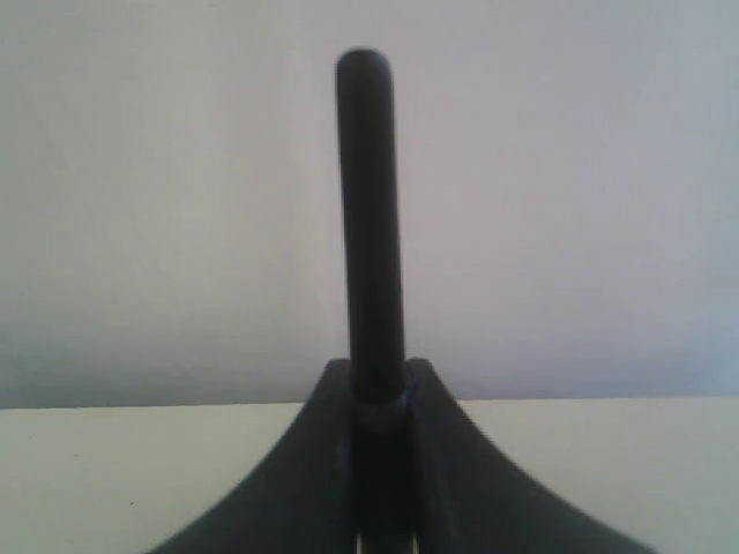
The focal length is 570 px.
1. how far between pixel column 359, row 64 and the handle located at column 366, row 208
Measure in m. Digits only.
0.021
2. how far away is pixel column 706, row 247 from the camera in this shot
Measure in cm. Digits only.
55.7
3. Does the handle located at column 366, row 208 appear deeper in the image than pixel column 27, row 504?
No.
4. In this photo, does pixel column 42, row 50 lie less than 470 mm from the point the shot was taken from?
No.
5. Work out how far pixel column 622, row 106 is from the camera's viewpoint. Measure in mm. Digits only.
511
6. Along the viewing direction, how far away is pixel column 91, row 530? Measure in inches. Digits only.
22.7
